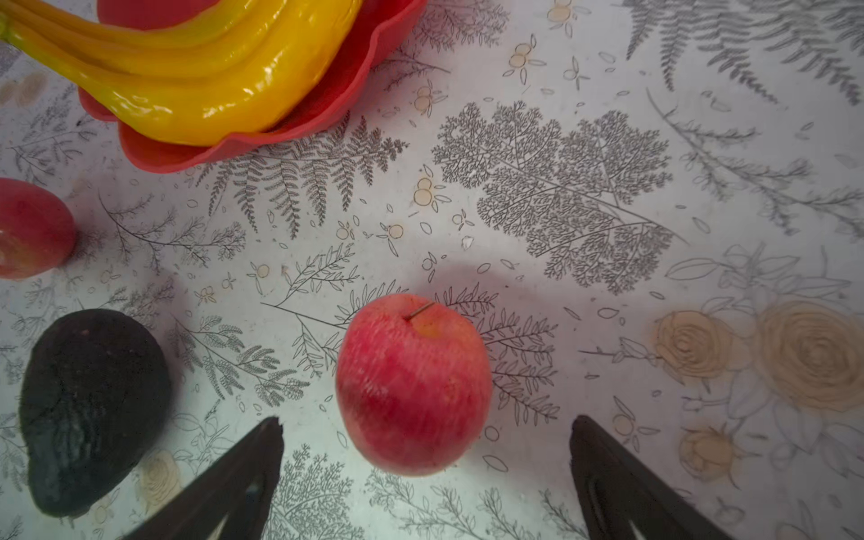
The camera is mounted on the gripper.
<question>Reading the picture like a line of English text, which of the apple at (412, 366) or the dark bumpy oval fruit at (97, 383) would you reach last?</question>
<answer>The apple.</answer>
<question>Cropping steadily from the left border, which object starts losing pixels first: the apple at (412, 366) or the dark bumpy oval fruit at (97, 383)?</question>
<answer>The dark bumpy oval fruit.</answer>
